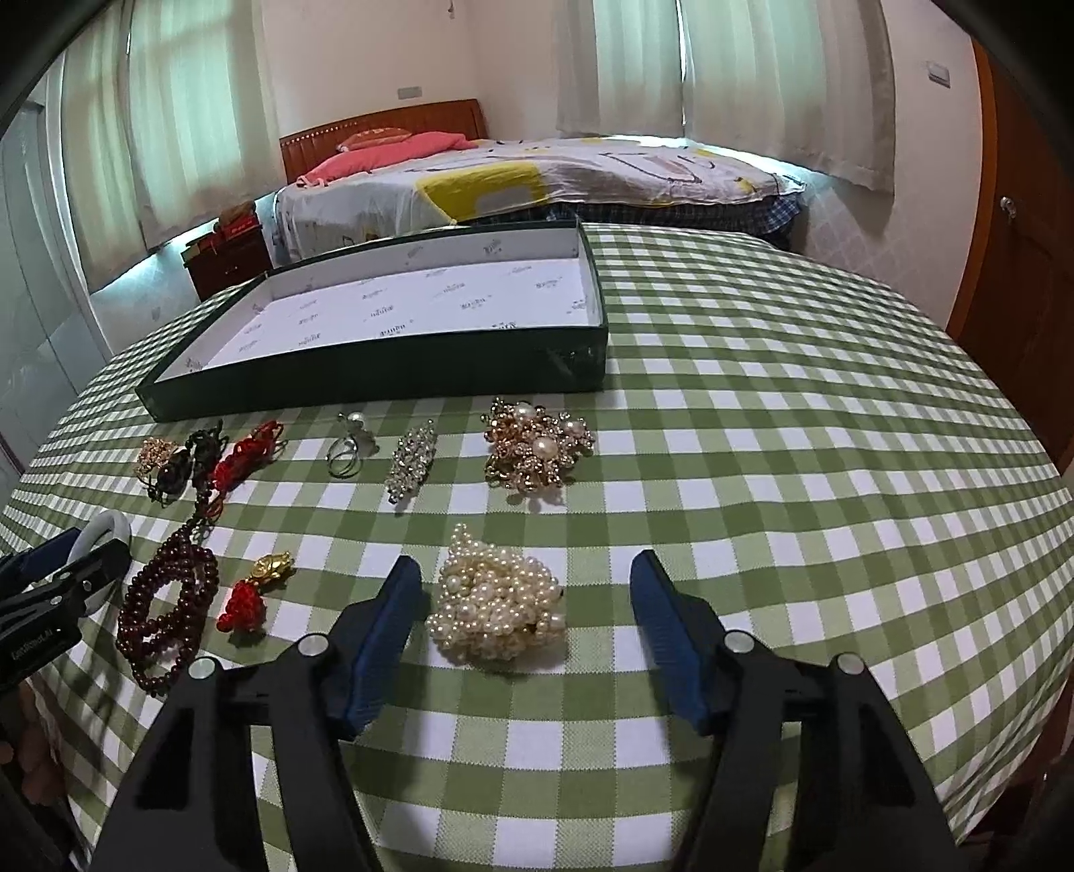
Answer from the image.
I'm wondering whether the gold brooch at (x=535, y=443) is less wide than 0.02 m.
Nope
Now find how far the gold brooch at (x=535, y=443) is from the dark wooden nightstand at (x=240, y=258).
Roughly 2.282 m in a straight line.
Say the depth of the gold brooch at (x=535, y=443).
0.152 m.
